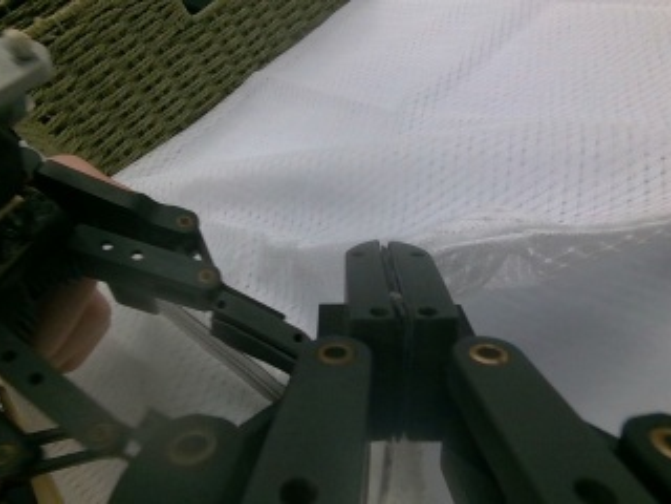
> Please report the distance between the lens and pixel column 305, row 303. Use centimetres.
22.4 centimetres, roughly.
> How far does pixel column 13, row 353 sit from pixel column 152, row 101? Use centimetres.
That's roughly 29.4 centimetres.
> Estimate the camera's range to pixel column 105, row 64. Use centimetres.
34.2 centimetres from the camera.
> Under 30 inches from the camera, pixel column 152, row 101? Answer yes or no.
Yes.
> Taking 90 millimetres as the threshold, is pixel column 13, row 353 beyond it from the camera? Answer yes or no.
Yes.
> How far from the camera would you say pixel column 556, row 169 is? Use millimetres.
That's 219 millimetres.
